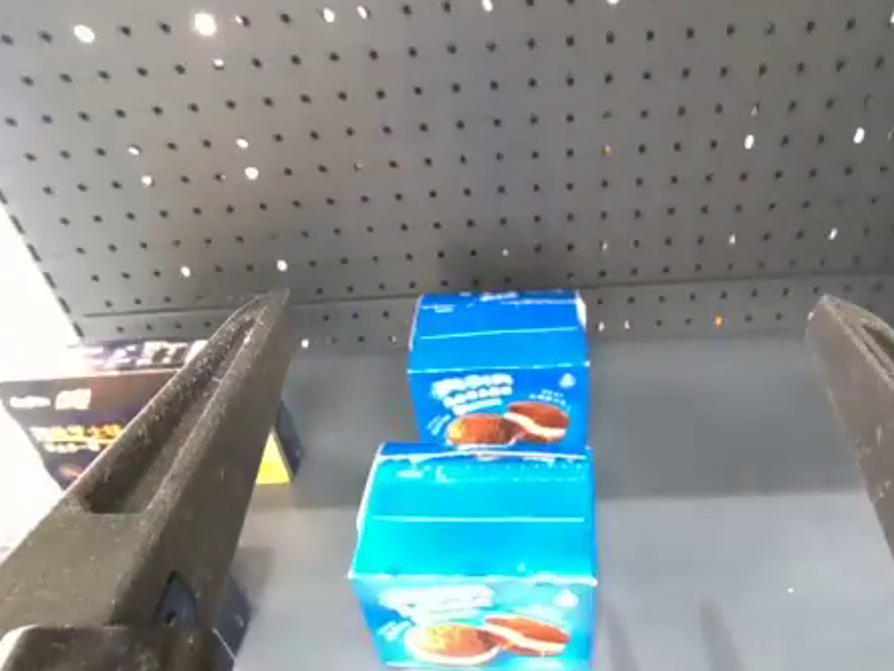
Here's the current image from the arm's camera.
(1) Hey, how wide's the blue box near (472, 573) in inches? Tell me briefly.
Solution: Approximately 4.3 in.
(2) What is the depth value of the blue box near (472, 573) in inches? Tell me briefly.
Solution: Roughly 11.7 in from the viewpoint.
